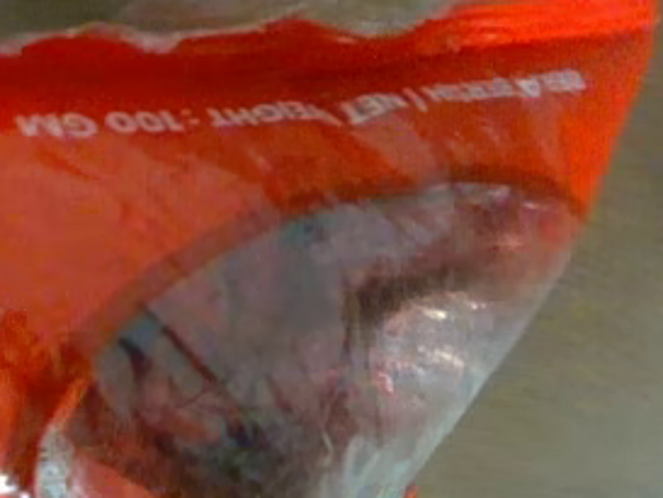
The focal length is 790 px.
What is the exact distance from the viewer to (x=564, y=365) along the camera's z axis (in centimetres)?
20.3

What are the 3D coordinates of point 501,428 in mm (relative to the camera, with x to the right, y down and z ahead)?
(44, 48, 210)

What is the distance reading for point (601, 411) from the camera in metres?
0.202

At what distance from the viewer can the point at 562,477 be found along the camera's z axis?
20.8cm

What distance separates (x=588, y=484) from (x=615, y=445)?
0.013 meters

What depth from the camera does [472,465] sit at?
0.214m

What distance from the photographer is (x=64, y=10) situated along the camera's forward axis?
22.3 centimetres

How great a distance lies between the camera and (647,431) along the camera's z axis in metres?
0.200

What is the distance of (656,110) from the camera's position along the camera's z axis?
0.187 metres

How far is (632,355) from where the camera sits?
0.198 meters

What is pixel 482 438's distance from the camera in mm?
212

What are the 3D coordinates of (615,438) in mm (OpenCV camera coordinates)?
(71, 48, 202)

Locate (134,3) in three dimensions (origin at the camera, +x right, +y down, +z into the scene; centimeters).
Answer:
(-5.4, -6.7, 21.7)
